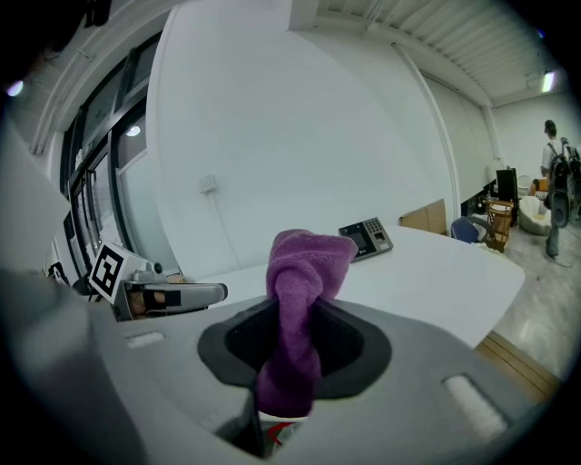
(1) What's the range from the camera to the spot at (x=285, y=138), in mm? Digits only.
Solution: 675
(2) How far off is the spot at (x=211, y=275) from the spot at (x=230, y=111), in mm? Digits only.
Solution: 994
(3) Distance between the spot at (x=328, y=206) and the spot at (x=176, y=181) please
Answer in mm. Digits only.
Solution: 912
